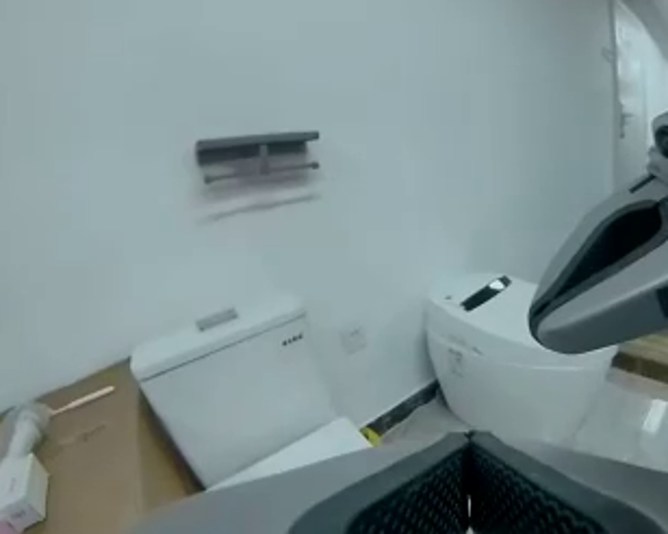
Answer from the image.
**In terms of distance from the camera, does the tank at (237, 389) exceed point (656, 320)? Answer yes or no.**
yes

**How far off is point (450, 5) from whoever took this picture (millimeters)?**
1057mm

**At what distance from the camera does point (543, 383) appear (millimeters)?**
786mm

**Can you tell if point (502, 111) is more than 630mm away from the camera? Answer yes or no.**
yes

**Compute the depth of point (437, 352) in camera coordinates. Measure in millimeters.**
1131mm

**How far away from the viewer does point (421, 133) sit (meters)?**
1.111m

